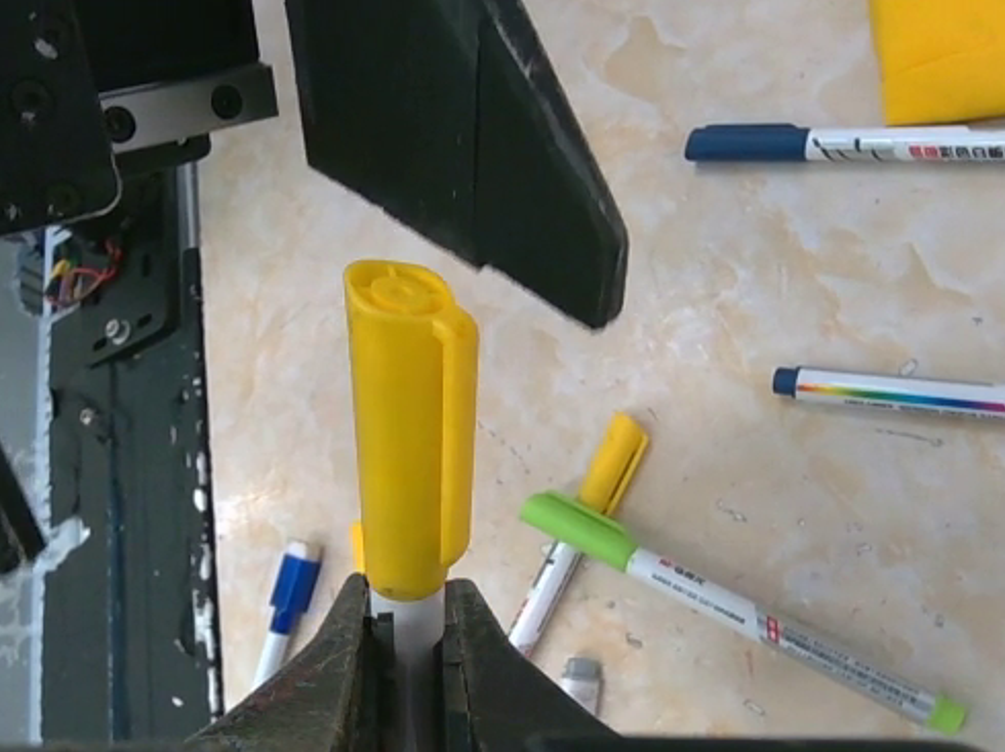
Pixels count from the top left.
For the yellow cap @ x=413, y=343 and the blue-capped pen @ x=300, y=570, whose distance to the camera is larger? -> The blue-capped pen
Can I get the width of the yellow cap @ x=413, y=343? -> 13 millimeters
